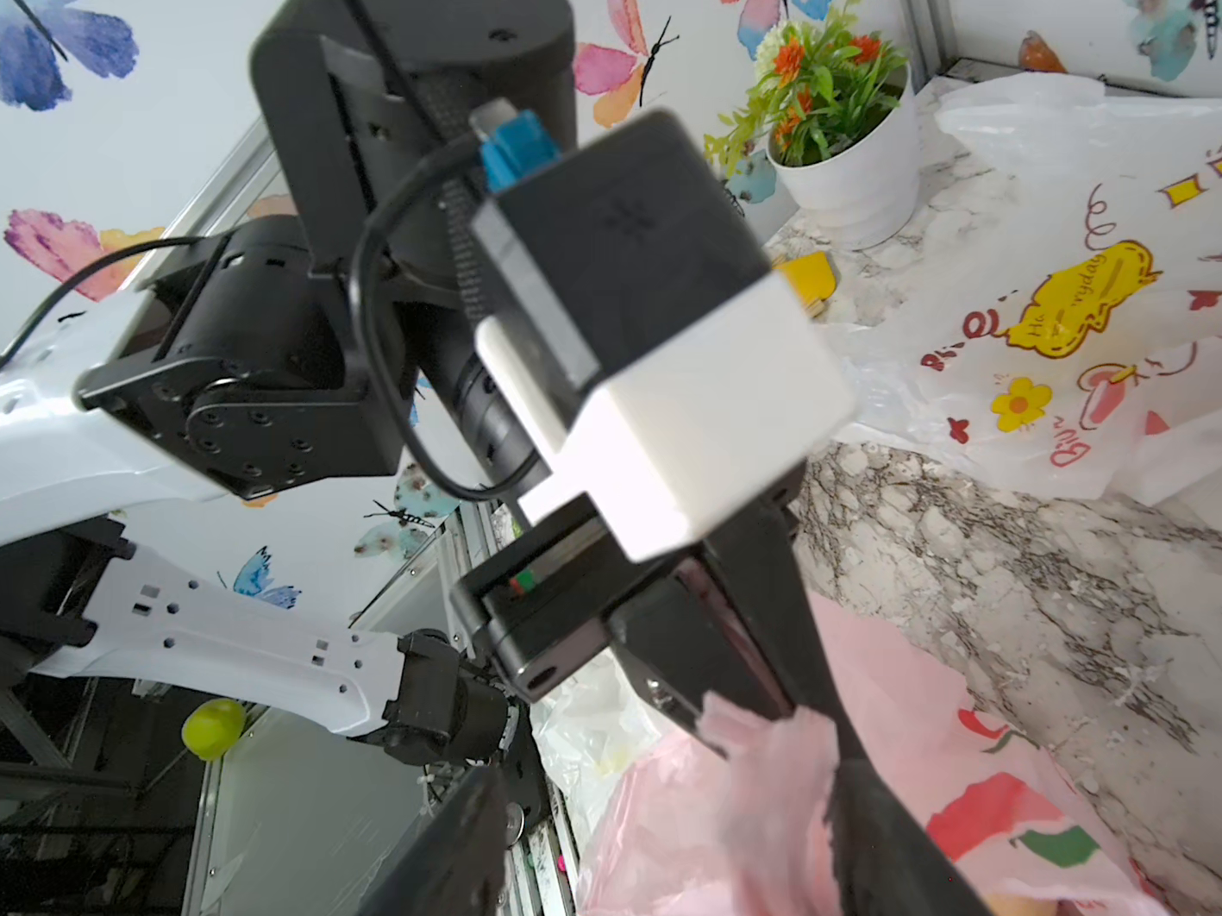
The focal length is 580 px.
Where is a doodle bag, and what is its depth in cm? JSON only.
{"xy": [1163, 299], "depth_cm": 32.9}
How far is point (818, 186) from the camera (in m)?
0.510
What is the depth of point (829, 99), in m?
0.447
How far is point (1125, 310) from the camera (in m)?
0.337
